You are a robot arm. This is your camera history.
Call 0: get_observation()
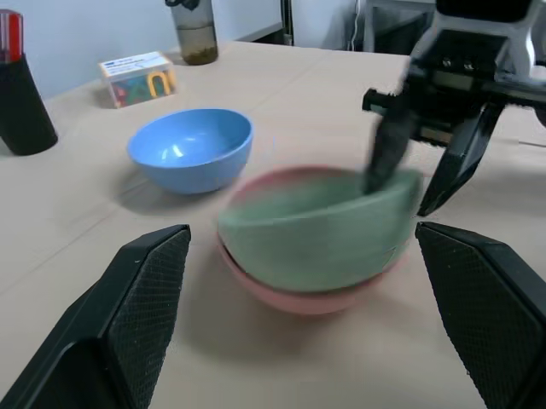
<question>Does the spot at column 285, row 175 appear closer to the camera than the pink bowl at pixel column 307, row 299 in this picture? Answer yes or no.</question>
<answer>No</answer>
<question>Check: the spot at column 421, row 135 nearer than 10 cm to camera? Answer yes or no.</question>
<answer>No</answer>
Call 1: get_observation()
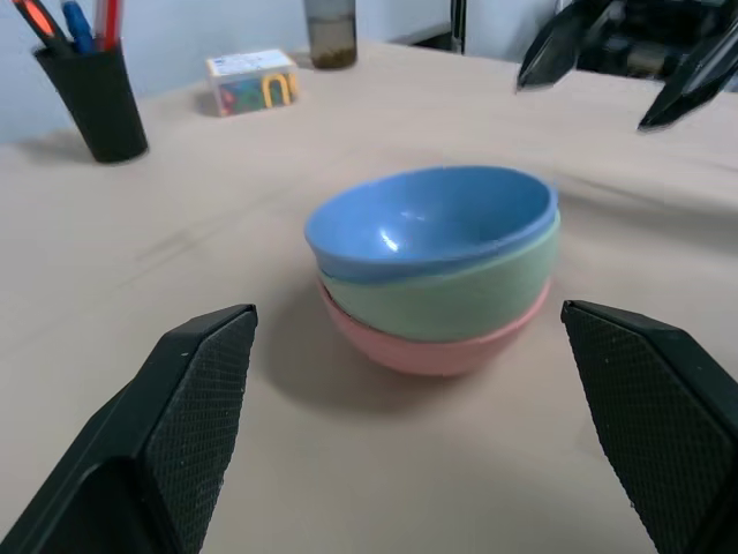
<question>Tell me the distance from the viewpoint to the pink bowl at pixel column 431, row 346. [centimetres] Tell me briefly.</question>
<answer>21.9 cm.</answer>
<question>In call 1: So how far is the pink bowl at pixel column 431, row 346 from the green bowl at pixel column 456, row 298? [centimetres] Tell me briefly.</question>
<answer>It comes to 3.0 cm.</answer>
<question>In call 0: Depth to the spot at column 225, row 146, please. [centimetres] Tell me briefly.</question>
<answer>It's roughly 41.6 cm from the lens.</answer>
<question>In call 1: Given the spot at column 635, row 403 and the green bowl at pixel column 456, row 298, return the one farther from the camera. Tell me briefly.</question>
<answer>It would be the green bowl at pixel column 456, row 298.</answer>
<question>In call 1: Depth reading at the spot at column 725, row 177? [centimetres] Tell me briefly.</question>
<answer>I'd say 42.7 cm.</answer>
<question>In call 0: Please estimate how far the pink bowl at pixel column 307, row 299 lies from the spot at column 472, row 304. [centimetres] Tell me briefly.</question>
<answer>I get 12.8 cm.</answer>
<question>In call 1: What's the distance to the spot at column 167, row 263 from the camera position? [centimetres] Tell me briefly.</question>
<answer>Approximately 38.1 cm.</answer>
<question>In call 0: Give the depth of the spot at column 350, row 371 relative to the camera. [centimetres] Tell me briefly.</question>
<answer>I'd say 21.5 cm.</answer>
